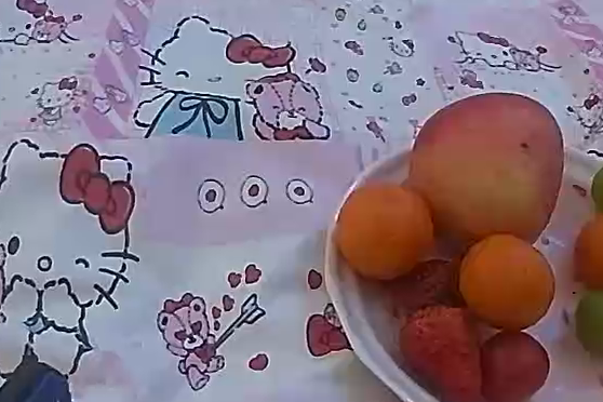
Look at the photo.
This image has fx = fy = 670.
1. how wide would u say the orange near (506,273) is
4.3 cm
2. The apple near (487,162) — depth?
29.2 cm
3. how far away is the orange near (506,273) from the camera in this shot
27.2 cm
